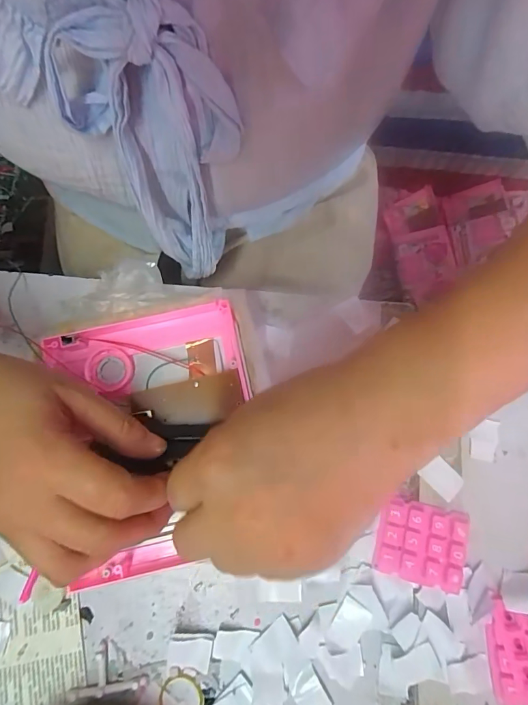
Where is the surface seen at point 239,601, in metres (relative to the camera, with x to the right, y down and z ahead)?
(-0.017, 0.174, 0.286)

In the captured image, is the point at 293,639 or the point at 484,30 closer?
the point at 484,30

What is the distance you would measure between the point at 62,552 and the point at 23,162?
0.751 ft

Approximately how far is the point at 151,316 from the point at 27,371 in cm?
9.5

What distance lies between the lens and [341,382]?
177mm

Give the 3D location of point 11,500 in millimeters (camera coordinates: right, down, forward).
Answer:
(-114, 67, 186)

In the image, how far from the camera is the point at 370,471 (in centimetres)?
16.5

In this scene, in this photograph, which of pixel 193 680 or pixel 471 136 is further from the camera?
pixel 471 136

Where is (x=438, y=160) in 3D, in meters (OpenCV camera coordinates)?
(0.405, -0.446, 0.918)

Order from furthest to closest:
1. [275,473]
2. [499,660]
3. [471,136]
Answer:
[471,136] > [499,660] > [275,473]

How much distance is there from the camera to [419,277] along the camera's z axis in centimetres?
93.9

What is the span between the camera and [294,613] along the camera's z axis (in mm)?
283

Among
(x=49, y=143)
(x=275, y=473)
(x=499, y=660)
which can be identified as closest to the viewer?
(x=275, y=473)

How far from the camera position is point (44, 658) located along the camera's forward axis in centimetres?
28.0

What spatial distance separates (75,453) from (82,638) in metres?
0.180

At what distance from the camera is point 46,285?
1.085ft

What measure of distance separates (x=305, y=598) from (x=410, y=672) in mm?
78

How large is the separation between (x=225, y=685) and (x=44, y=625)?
0.130 meters

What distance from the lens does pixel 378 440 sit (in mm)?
165

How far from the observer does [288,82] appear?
0.652 ft

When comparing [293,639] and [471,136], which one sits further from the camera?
[471,136]

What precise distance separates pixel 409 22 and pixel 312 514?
22.9cm

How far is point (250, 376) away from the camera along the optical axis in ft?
0.904
